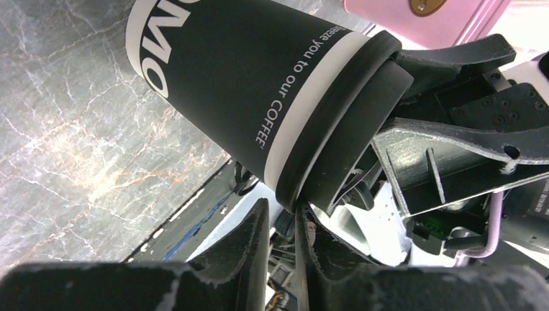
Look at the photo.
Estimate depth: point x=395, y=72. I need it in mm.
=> The depth is 118 millimeters.
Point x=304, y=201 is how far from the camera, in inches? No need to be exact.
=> That's 5 inches.
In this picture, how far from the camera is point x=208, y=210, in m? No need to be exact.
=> Somewhere near 0.36 meters.
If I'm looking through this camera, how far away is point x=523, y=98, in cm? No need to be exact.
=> 18 centimeters from the camera.
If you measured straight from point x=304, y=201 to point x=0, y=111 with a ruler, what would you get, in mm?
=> It's about 122 millimeters.
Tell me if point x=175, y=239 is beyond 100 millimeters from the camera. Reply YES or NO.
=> YES.
